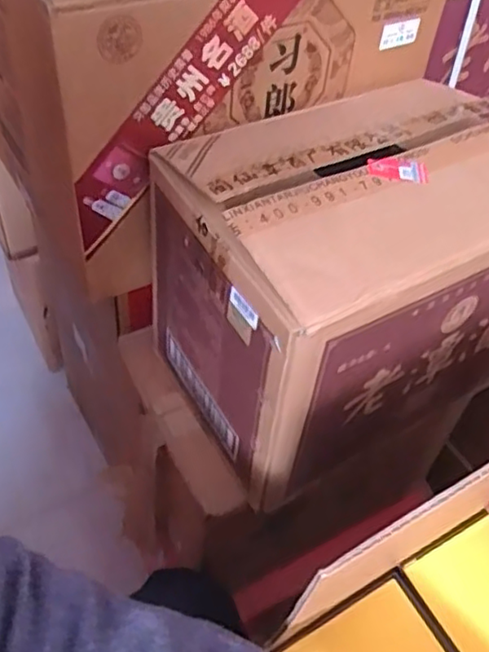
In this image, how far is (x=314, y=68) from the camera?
590 mm

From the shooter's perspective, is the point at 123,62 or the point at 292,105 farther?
the point at 292,105

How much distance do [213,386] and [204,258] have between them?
13.3cm

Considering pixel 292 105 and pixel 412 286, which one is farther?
pixel 292 105

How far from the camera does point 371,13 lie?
1.911 feet

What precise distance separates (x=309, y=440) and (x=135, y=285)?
0.792ft

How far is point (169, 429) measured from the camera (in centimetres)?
68.0

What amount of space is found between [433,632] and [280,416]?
19.6cm

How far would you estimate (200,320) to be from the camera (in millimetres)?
557

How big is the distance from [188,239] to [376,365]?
0.18 metres

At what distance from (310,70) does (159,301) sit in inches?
10.62

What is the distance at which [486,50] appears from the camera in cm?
78.3

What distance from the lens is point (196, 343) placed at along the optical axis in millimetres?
593

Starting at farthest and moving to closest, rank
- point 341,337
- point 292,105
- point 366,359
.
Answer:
point 292,105 → point 366,359 → point 341,337

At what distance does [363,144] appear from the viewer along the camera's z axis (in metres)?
0.53

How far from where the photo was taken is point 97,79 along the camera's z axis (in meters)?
0.49

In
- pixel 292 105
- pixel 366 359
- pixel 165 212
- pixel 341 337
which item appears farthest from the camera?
pixel 292 105

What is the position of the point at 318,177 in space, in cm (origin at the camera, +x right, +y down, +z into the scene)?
(5.9, -11.9, 50.0)

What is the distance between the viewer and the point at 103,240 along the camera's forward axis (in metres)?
0.60

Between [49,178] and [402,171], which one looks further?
[49,178]

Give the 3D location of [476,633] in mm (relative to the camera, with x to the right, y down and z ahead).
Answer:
(175, 231, 497)

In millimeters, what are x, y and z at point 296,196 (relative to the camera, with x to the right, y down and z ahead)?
(40, -100, 481)

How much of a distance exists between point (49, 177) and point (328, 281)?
34.1 cm
